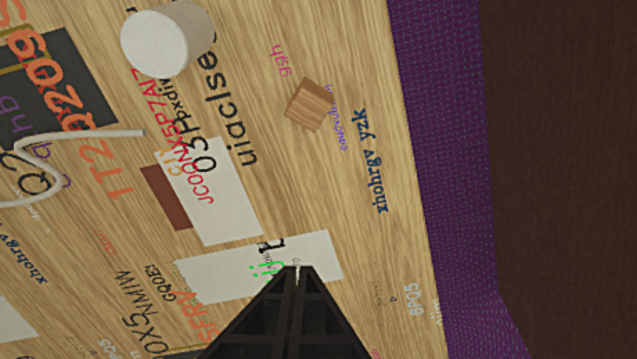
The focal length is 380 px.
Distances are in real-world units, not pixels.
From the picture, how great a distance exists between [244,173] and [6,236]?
27.2 centimetres

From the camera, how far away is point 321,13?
0.934ft

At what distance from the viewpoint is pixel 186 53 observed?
0.240 meters

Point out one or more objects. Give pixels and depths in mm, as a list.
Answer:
- cube (309,104): 294 mm
- cylinder (166,38): 236 mm

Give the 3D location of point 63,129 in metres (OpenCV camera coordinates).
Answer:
(-0.229, -0.045, 0.344)

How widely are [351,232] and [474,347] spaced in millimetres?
1819

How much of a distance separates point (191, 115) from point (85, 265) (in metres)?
0.232

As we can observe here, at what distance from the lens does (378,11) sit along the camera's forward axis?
0.283m

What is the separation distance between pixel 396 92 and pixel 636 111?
46.6 cm

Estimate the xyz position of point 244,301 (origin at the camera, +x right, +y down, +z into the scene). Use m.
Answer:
(-0.086, 0.143, 0.454)

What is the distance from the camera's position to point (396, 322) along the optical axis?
46.7 cm

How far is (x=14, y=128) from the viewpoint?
13.55 inches

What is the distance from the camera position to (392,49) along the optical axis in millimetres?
297

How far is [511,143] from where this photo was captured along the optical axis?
107.6 cm

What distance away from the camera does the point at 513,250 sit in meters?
1.310
